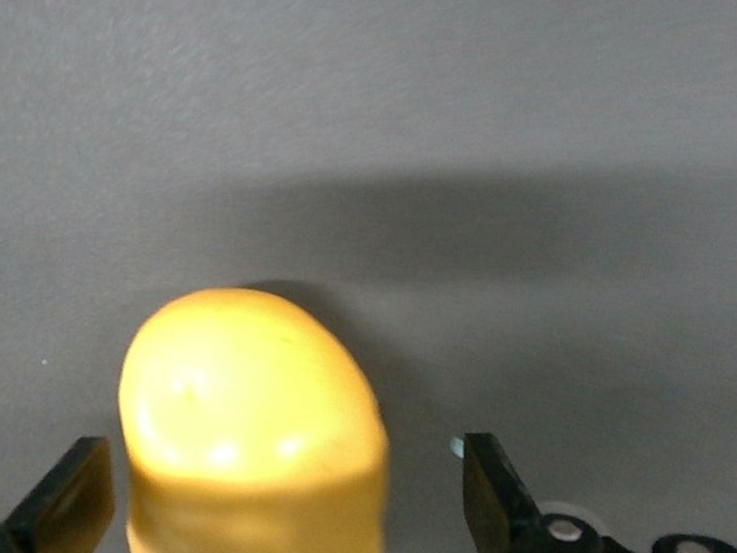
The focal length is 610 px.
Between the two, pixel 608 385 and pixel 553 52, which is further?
pixel 608 385

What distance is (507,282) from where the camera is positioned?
0.173 metres

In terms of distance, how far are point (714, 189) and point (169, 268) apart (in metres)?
0.152

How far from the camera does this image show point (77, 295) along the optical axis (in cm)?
16.8

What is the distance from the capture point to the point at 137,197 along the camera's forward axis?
163 millimetres

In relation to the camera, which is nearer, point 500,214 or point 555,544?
point 555,544

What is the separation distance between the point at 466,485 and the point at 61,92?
0.147 m

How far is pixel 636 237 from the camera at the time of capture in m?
0.171

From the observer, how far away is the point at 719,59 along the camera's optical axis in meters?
0.161

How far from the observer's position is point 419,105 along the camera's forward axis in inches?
6.32

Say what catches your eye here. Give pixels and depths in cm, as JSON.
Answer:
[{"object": "potato", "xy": [253, 444], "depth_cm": 12.9}]

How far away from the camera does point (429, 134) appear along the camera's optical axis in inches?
6.40

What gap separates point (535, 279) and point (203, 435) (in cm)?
9.9

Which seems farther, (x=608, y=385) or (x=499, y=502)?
(x=608, y=385)

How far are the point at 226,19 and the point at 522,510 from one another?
0.443 ft

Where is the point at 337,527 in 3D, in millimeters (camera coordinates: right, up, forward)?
(-7, -56, 137)

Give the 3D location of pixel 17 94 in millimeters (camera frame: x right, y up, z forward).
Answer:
(-95, 50, 155)

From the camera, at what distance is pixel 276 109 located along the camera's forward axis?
15.9cm
